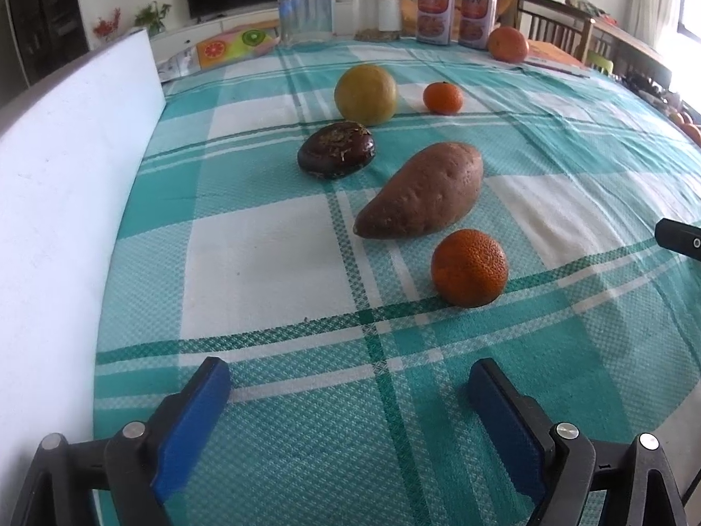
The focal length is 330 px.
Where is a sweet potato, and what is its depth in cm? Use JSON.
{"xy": [433, 189], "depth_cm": 13.4}
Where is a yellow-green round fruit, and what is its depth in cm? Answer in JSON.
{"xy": [366, 91], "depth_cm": 20.6}
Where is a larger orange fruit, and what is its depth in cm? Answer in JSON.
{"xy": [469, 263], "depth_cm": 11.8}
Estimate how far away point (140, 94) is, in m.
0.218
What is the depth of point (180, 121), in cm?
26.3
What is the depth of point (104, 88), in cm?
14.8
